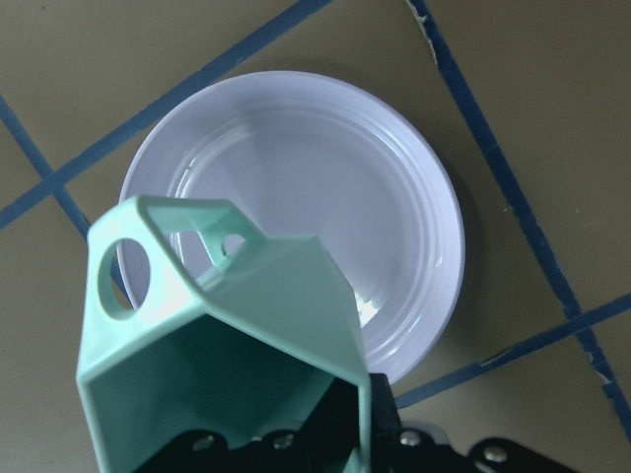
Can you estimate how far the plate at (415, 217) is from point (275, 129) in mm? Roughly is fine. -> 93 millimeters
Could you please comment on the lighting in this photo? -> The lighting is rather dim, with a soft sheen on the plate.
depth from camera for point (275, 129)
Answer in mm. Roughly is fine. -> 258 millimeters
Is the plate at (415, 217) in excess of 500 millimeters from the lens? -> no
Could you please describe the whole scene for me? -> A round white plate rests on a brownish tiled floor with dark blue lines between the tiles. In front of it, nearer the camera, is a pale mint-green, angular hollow object with rounded openings. Black parts with metal screws show along the bottom edge, and they appear to belong to the gripper.
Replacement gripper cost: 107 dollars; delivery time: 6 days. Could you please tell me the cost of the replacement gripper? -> 107 dollars
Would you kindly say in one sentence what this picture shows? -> It shows a pale green hollow object close to the camera, partly covering a white plate on a tiled surface, with black gripper parts at the bottom edge.
